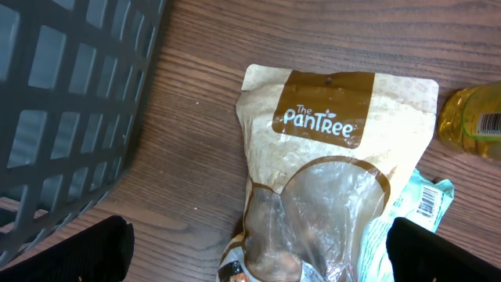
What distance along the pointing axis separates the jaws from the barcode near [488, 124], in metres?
approximately 0.099 metres
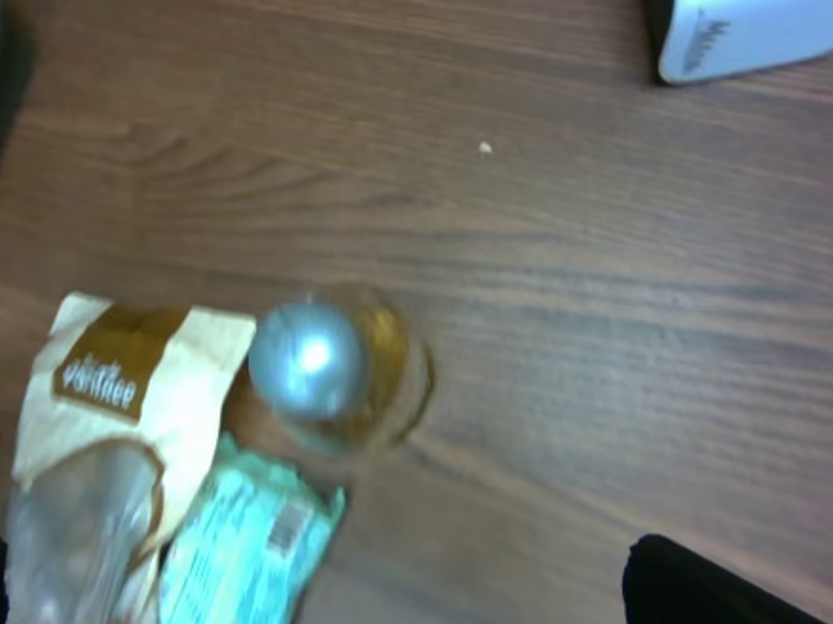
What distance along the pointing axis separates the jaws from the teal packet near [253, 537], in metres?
approximately 0.161 metres
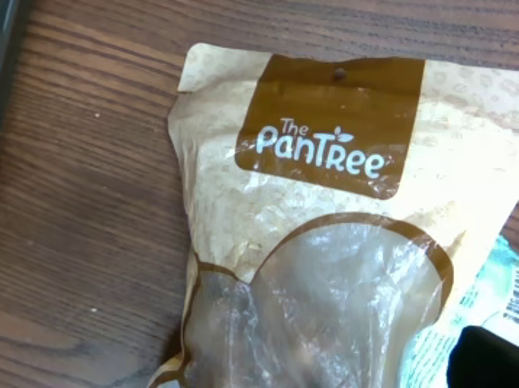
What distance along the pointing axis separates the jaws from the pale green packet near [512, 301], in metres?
approximately 0.099 metres
